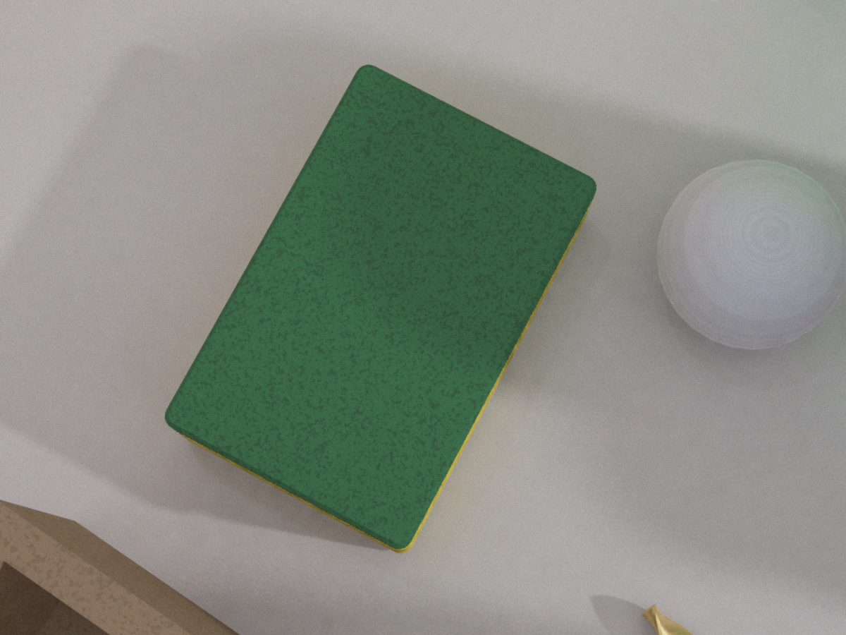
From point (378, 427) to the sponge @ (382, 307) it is 1.0 inches.
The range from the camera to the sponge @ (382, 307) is 14.8 inches.
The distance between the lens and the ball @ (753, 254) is 14.4 inches.
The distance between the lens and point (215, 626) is 14.6 inches.
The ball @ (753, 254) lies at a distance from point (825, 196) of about 1.0 inches.
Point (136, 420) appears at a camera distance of 15.8 inches.
